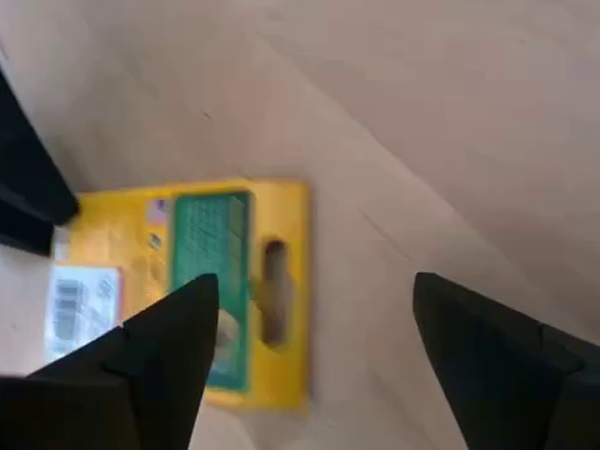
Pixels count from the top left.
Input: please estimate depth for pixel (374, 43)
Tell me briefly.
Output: Pixel (374, 43) appears at a camera distance of 4.9 in.
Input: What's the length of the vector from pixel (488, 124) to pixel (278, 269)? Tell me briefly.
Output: From pixel (488, 124) to pixel (278, 269) it is 2.8 in.
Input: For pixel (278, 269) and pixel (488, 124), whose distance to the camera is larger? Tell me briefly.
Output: Depth comparison of pixel (278, 269) and pixel (488, 124): the farther is pixel (278, 269).
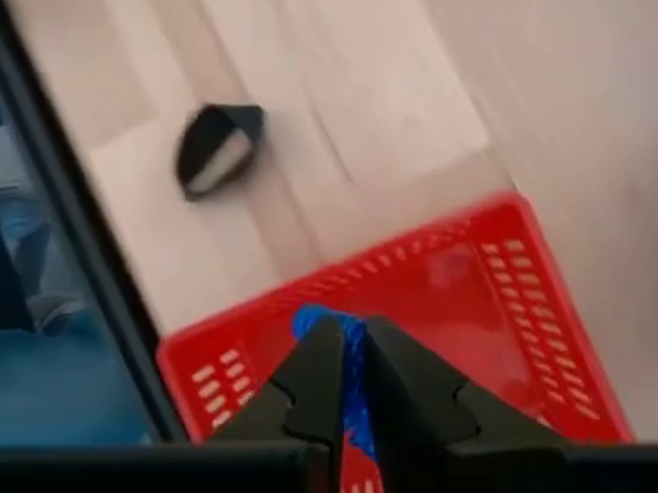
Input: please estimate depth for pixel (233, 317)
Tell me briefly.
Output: Pixel (233, 317) appears at a camera distance of 7.7 in.
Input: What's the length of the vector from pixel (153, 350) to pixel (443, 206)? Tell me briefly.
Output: From pixel (153, 350) to pixel (443, 206) it is 6.4 in.
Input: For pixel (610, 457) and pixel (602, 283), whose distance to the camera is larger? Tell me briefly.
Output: Depth comparison of pixel (610, 457) and pixel (602, 283): the farther is pixel (602, 283).
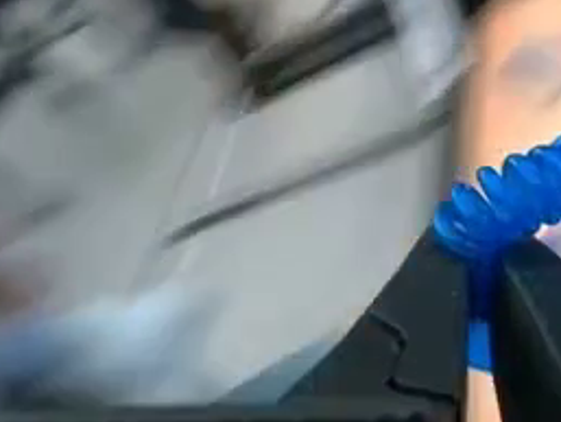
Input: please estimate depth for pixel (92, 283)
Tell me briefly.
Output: Pixel (92, 283) appears at a camera distance of 104.4 in.
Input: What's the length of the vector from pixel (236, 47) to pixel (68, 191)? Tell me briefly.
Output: From pixel (236, 47) to pixel (68, 191) it is 110.7 in.
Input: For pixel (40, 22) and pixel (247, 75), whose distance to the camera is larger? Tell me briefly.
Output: Depth comparison of pixel (40, 22) and pixel (247, 75): the farther is pixel (40, 22).
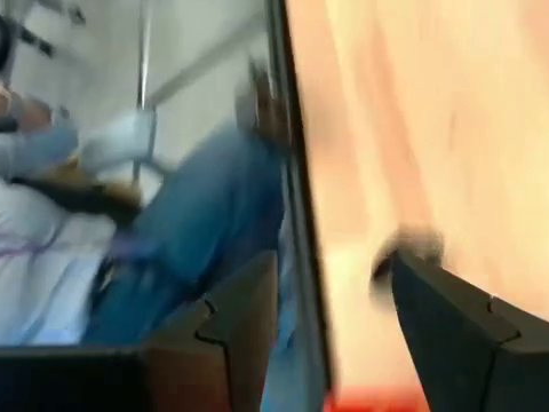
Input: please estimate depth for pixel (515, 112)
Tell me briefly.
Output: Pixel (515, 112) appears at a camera distance of 9.2 in.
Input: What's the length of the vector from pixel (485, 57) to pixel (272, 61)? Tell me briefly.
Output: From pixel (485, 57) to pixel (272, 61) it is 8.6 in.
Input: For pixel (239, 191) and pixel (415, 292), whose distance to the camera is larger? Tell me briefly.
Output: Depth comparison of pixel (239, 191) and pixel (415, 292): the farther is pixel (239, 191).
